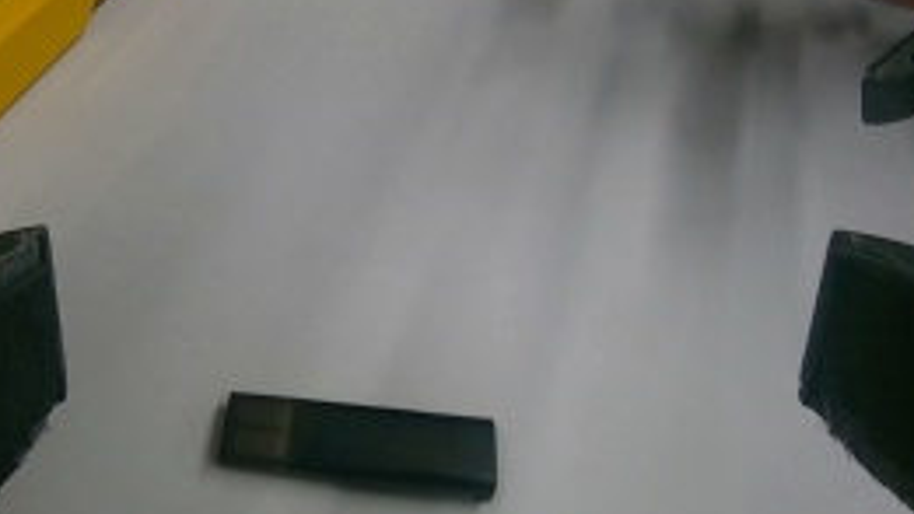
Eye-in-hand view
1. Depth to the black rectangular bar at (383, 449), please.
About 6.5 in from the camera.
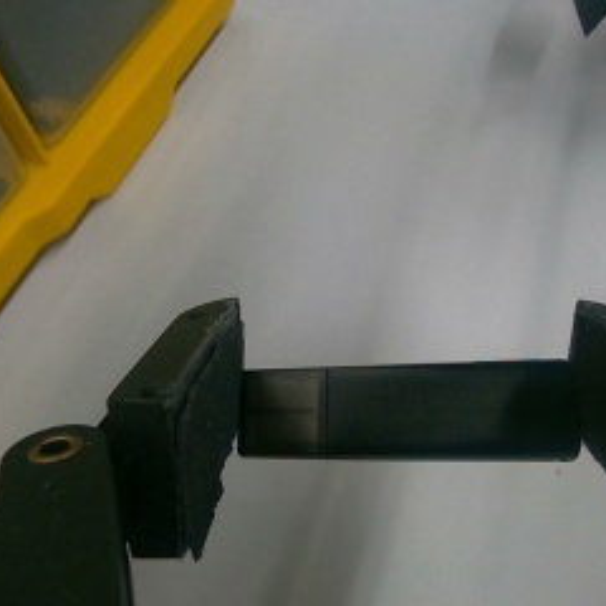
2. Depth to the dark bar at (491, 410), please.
About 3.3 in from the camera.
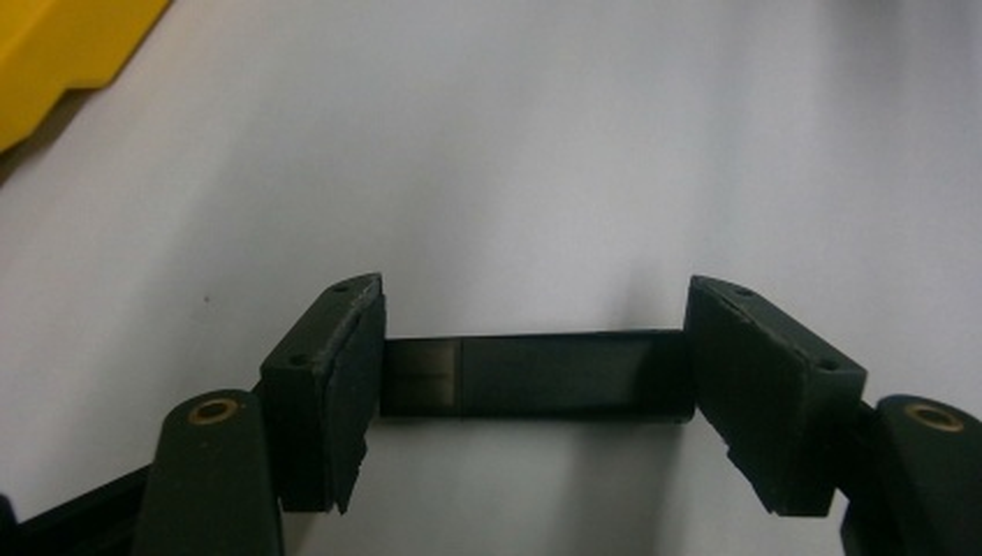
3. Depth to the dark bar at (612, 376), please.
About 3.3 in from the camera.
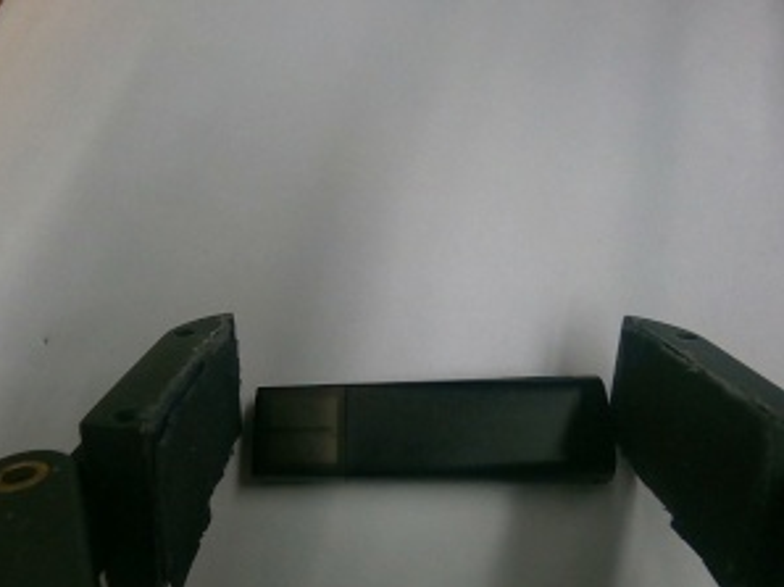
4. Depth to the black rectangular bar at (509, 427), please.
About 3.8 in from the camera.
